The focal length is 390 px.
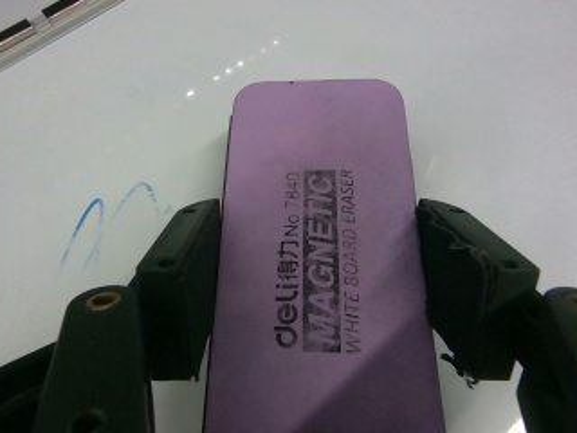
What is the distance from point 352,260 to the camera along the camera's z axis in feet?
0.280

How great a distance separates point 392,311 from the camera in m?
0.081

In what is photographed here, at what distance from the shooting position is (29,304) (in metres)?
0.124

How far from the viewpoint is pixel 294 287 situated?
8.3 cm

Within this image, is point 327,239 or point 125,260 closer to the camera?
point 327,239

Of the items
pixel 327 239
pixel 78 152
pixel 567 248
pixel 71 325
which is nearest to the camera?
pixel 71 325

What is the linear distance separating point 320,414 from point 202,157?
0.320ft

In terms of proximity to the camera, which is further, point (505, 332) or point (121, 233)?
point (121, 233)

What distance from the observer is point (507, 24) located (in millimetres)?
162

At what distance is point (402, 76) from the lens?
0.154 meters

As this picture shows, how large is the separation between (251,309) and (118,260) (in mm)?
67

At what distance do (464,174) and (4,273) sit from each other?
159 mm

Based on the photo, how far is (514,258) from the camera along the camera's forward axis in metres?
0.068

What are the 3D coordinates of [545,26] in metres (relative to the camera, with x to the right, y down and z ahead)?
(0.105, -0.078, 0.161)

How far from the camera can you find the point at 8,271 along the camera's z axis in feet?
0.421

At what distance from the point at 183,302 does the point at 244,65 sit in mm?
118

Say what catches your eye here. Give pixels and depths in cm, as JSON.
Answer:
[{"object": "eraser", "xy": [323, 262], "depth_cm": 8.5}]

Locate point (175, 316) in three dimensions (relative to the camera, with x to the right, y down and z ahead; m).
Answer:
(-0.020, 0.018, 0.070)
